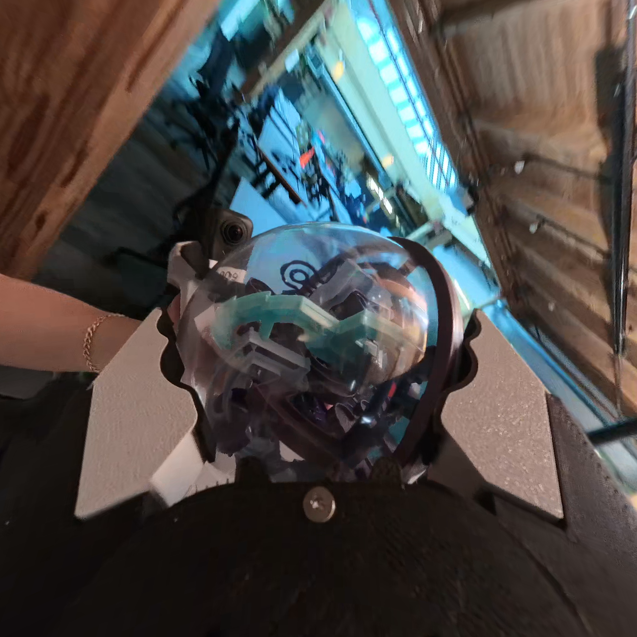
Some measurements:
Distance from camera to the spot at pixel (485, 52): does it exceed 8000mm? No
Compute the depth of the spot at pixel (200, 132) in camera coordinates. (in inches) I'd estimate 133.4in.
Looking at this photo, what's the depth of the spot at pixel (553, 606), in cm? Roughly 3.9cm.
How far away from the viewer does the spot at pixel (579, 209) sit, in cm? Roughly 358.1cm.
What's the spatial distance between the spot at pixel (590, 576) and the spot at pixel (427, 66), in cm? Estimated: 583.0cm.
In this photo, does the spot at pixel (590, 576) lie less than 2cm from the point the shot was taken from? No
